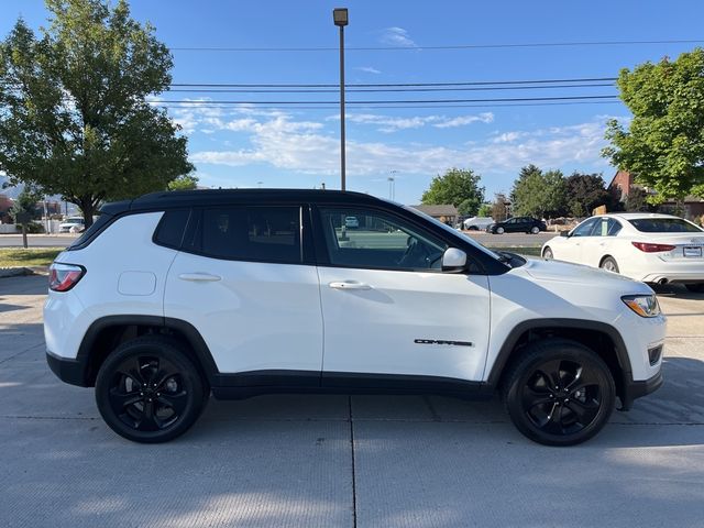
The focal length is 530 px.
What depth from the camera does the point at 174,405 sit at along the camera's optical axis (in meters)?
3.73

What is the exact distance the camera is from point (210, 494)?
3.08m

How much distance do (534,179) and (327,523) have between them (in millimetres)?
69429

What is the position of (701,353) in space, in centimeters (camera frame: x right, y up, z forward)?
(397, -102, 601)

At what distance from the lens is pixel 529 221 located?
50.7m

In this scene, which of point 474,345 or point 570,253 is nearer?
point 474,345

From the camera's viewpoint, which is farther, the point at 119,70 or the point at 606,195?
the point at 606,195

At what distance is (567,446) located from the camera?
369cm

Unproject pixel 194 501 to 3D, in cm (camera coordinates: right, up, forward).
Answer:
(-90, -135, 302)

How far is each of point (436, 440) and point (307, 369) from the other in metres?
1.08

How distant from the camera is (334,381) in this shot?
12.0 feet

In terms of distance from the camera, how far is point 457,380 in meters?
3.61

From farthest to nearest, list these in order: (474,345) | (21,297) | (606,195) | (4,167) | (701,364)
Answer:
(606,195)
(4,167)
(21,297)
(701,364)
(474,345)

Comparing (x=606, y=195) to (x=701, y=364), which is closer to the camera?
(x=701, y=364)

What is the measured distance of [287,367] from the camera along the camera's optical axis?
365 cm

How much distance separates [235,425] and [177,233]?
1539mm

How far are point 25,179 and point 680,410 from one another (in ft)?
63.1

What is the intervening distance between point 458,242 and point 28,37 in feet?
63.4

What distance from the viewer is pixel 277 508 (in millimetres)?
2951

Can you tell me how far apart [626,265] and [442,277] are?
702cm

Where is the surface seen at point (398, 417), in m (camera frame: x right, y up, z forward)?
(0.37, -1.23, 4.23)

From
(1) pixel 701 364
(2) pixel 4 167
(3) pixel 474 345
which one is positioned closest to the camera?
(3) pixel 474 345

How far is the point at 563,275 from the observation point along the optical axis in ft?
12.2
